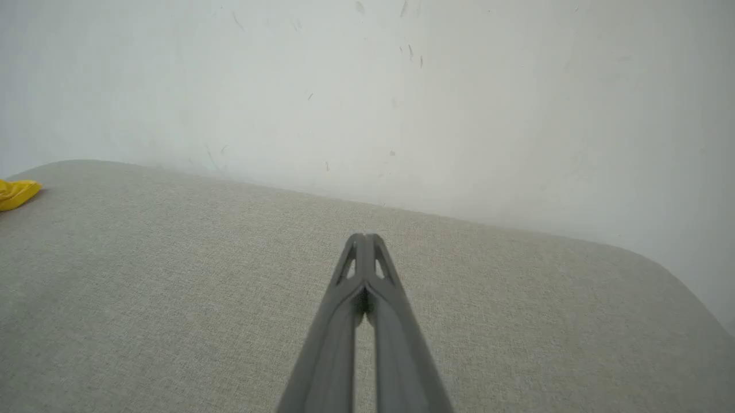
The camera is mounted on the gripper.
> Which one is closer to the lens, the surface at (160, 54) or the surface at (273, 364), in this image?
surface at (273, 364)
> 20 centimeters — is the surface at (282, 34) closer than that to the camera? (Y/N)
N
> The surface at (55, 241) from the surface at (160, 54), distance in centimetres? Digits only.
36.0
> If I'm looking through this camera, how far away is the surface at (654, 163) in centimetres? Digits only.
39.9
